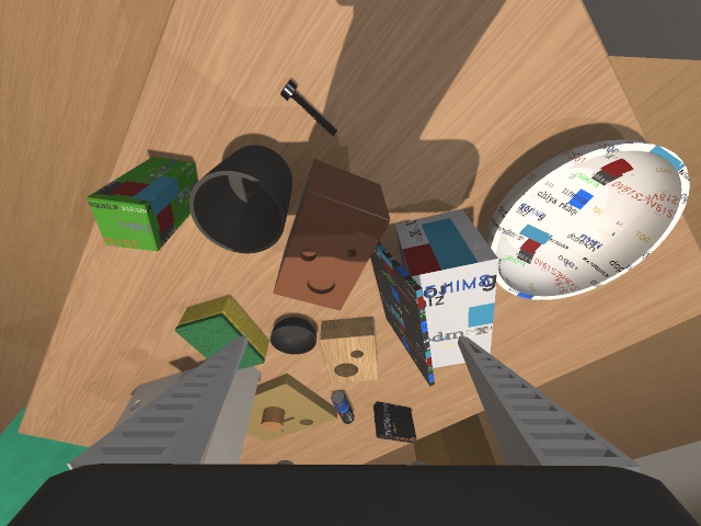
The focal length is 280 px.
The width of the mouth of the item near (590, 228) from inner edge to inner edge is 13 centimetres.
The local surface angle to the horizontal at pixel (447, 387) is 0°.
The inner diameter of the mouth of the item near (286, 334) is 5 centimetres.
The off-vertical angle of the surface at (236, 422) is 0°.
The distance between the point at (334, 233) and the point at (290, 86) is 10 centimetres.
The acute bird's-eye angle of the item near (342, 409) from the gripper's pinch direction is 78°.
